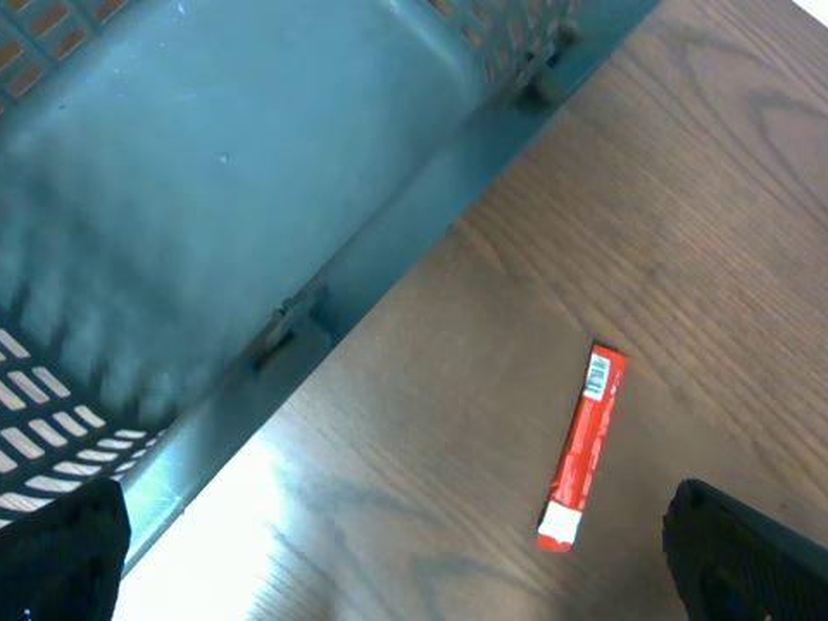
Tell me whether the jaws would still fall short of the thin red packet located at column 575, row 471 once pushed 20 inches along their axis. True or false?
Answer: false
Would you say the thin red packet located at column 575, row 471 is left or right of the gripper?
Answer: From the hand's current position, the thin red packet located at column 575, row 471 is to the right.
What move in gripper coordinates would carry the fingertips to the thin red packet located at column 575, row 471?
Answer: The hand-frame displacement from the fingertips to the thin red packet located at column 575, row 471 is 5.4 inches right, 8.9 inches down and 10.2 inches forward.
